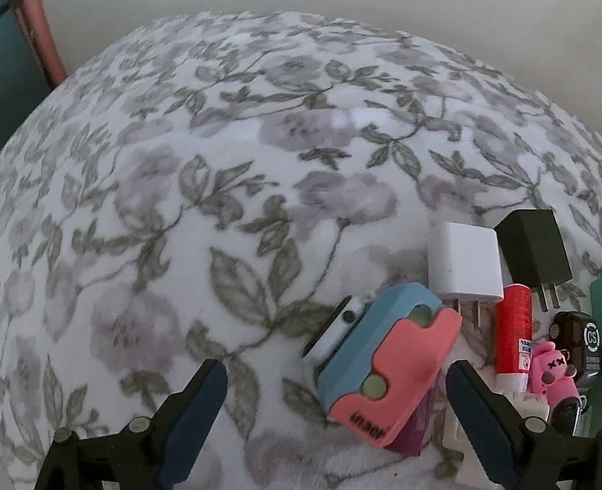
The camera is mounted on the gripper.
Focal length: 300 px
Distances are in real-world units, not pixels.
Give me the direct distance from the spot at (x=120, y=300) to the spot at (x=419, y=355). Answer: 17.6 cm
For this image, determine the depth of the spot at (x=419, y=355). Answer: 10.9 cm
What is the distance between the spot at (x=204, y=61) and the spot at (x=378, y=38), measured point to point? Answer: 22.2 cm
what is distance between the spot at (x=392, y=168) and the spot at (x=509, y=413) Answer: 17.6 cm
